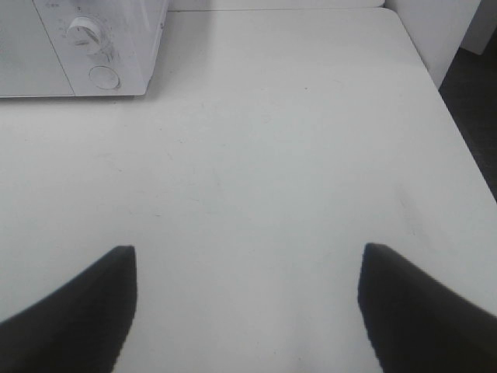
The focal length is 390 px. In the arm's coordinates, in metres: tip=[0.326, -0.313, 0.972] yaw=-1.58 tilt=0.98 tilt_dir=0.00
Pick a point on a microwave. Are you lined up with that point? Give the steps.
Microwave: at (64, 47)
Spot straight below the gripper: below the picture
Offset right in the picture ≈ -0.212 m
Offset up in the picture ≈ 0.343 m
Picture right, in the arm's axes = (cos(yaw), sin(yaw)) = (cos(-1.58), sin(-1.58)) = (-0.009, -1.000)
Picture up, in the arm's axes = (-sin(yaw), cos(yaw)) = (1.000, -0.009)
Move = offset right × picture right + offset up × picture up = -0.212 × (-0.009, -1.000) + 0.343 × (1.000, -0.009) = (0.345, 0.209) m
Goal = tip + move = (0.326, -0.313) + (0.345, 0.209) = (0.671, -0.104) m
Length of the move = √(0.345² + 0.209²) = 0.403 m
Lined up (within 0.02 m)? 0.403 ≥ 0.02, so no
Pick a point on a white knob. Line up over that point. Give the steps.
White knob: at (85, 34)
Spot straight below the gripper: below the picture
Offset right in the picture ≈ -0.175 m
Offset up in the picture ≈ 0.328 m
Picture right, in the arm's axes = (cos(yaw), sin(yaw)) = (cos(-1.58), sin(-1.58)) = (-0.009, -1.000)
Picture up, in the arm's axes = (-sin(yaw), cos(yaw)) = (1.000, -0.009)
Move = offset right × picture right + offset up × picture up = -0.175 × (-0.009, -1.000) + 0.328 × (1.000, -0.009) = (0.330, 0.172) m
Goal = tip + move = (0.326, -0.313) + (0.330, 0.172) = (0.656, -0.141) m
Length of the move = √(0.330² + 0.172²) = 0.372 m
Lined up before the move (within 0.02 m)? 0.372 ≥ 0.02, so no
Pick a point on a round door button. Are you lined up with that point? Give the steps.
Round door button: at (104, 77)
Spot straight below the gripper: below the picture
Offset right in the picture ≈ -0.177 m
Offset up in the picture ≈ 0.340 m
Picture right, in the arm's axes = (cos(yaw), sin(yaw)) = (cos(-1.58), sin(-1.58)) = (-0.009, -1.000)
Picture up, in the arm's axes = (-sin(yaw), cos(yaw)) = (1.000, -0.009)
Move = offset right × picture right + offset up × picture up = -0.177 × (-0.009, -1.000) + 0.340 × (1.000, -0.009) = (0.342, 0.174) m
Goal = tip + move = (0.326, -0.313) + (0.342, 0.174) = (0.668, -0.139) m
Length of the move = √(0.342² + 0.174²) = 0.384 m
Lined up (within 0.02 m)? 0.384 ≥ 0.02, so no
